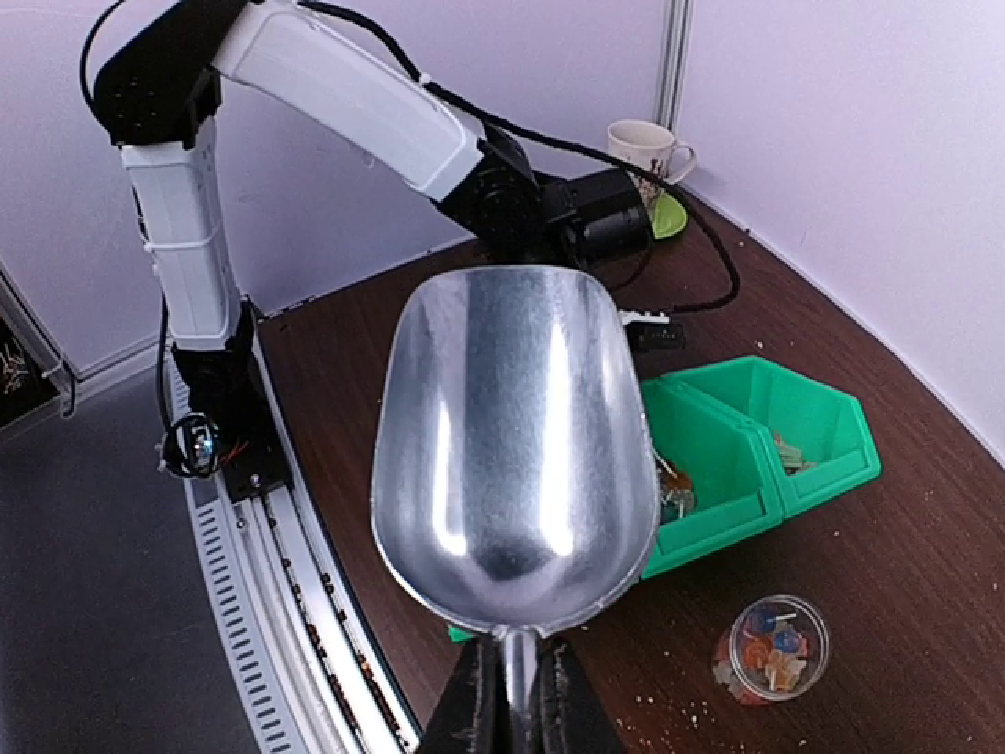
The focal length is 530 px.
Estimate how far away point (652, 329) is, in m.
0.45
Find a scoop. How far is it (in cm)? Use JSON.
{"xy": [518, 494], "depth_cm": 10.7}
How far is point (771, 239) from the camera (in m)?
0.75
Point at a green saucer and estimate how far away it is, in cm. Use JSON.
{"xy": [668, 219], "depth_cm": 75.9}
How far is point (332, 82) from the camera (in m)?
0.27
